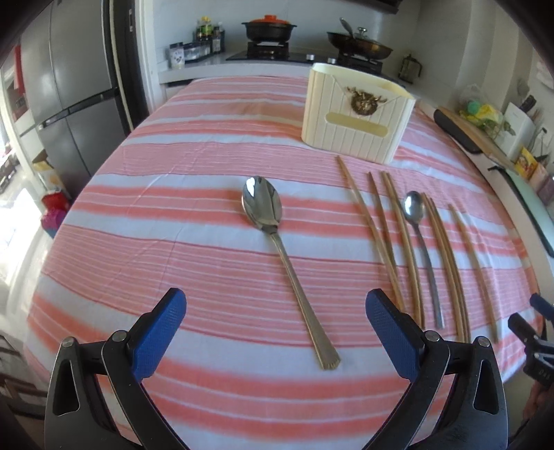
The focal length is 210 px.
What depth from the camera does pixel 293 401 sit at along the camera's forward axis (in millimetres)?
117

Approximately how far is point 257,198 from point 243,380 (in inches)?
6.46

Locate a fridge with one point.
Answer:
(69, 97)

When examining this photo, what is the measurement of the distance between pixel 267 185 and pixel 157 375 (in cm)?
20.5

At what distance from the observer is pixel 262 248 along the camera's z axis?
0.653ft

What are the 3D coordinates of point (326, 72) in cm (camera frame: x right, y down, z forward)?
(9.2, -28.1, 29.9)

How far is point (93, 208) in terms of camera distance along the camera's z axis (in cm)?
21.5

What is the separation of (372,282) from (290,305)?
8.1 centimetres

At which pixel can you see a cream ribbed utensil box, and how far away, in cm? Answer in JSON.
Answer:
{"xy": [356, 114], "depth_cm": 25.5}

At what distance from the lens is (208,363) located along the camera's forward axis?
0.430 feet

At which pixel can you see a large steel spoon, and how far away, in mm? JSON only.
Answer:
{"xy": [277, 242], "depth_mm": 202}

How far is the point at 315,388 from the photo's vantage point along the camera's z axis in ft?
0.40

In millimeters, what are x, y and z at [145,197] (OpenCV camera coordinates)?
(-162, -40, 231)

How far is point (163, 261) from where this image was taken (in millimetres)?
182

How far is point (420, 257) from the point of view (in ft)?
0.66

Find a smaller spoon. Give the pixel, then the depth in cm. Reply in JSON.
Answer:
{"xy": [420, 242], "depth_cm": 21.5}

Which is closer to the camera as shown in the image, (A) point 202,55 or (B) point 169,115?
(B) point 169,115

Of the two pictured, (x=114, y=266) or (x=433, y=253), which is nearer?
(x=114, y=266)

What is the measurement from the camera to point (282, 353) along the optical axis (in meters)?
0.14

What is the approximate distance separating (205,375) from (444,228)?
32.4 cm
